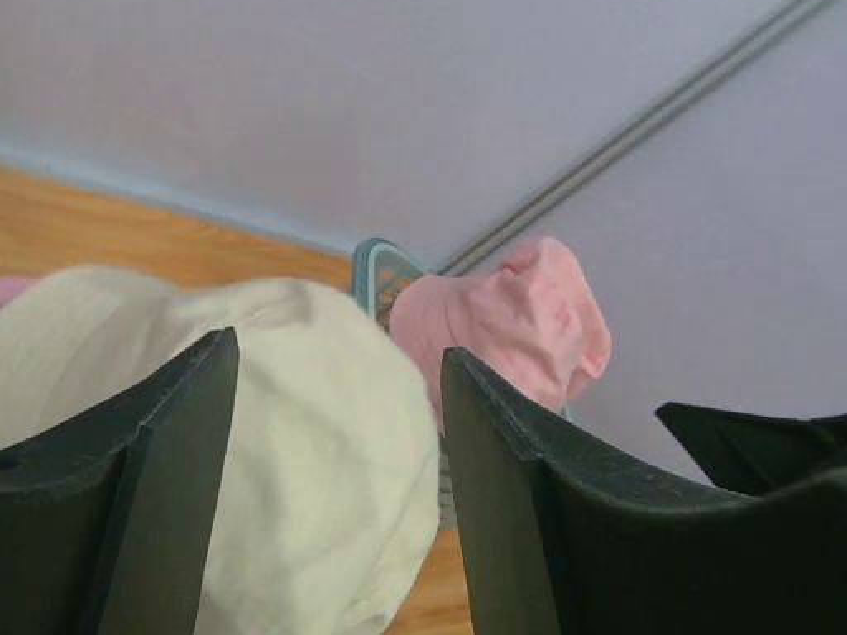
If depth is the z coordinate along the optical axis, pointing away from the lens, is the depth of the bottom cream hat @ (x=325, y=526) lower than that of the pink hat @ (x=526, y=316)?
yes
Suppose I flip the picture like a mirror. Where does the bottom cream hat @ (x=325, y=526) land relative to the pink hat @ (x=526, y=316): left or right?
right
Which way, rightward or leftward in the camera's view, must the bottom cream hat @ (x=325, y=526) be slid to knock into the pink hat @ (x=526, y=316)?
rightward
